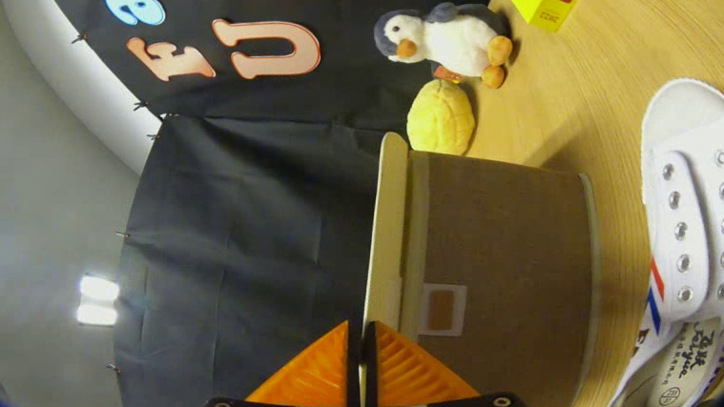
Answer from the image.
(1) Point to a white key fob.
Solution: I don't see a white key fob.
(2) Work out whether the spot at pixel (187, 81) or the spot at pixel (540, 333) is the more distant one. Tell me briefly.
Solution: The spot at pixel (187, 81).
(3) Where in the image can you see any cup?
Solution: The camera can't see the cup from here.
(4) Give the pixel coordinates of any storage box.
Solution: (503, 267)
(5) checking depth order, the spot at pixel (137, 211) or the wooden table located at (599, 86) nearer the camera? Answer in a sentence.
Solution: That would be the wooden table located at (599, 86).
